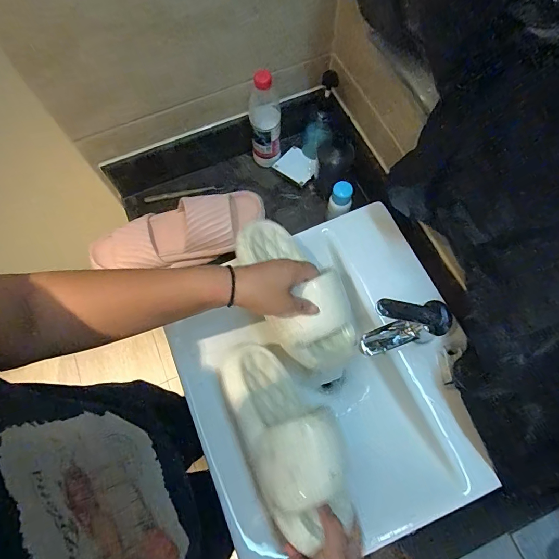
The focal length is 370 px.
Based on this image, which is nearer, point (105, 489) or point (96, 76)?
point (105, 489)

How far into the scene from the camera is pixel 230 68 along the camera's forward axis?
656 mm

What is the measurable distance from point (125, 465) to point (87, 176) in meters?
0.57

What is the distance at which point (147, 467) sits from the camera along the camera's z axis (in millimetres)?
368

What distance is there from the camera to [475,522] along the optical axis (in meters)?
0.50

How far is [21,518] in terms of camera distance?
205 millimetres

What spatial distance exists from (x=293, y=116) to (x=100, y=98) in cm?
36.8

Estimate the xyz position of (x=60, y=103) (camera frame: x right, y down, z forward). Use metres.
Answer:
(-0.348, -0.280, 0.582)

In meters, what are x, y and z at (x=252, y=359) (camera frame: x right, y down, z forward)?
(-0.038, 0.112, 0.508)

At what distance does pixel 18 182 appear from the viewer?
2.164 feet

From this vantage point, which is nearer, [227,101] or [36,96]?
[36,96]

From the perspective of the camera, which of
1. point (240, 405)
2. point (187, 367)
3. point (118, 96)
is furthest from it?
point (118, 96)

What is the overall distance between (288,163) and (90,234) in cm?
45.4

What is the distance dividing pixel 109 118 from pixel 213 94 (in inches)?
7.51

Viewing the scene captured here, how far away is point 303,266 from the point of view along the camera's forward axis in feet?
1.51

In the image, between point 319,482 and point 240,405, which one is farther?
point 240,405

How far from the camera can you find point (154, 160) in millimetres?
746

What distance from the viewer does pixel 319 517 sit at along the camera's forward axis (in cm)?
41.3

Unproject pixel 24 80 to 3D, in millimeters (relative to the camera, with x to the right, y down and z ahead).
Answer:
(-369, -288, 530)

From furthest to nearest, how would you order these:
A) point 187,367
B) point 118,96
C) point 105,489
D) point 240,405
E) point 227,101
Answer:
point 227,101
point 118,96
point 187,367
point 240,405
point 105,489

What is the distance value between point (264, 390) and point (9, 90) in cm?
57.1

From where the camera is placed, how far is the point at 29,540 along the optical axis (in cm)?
20.4

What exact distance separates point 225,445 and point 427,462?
287 millimetres
